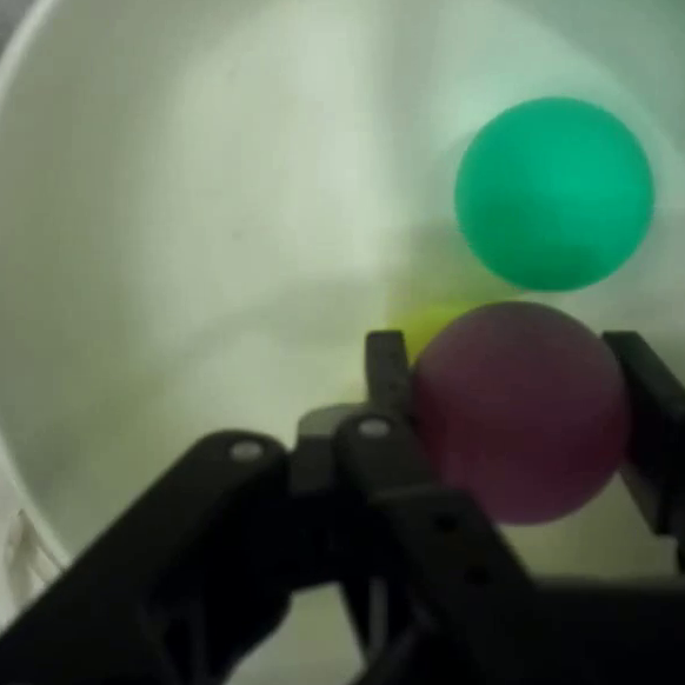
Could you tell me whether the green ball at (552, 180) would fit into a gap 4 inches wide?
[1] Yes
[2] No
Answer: [1]
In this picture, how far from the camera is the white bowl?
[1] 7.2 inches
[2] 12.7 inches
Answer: [1]
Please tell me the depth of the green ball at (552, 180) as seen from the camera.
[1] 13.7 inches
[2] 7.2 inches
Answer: [2]
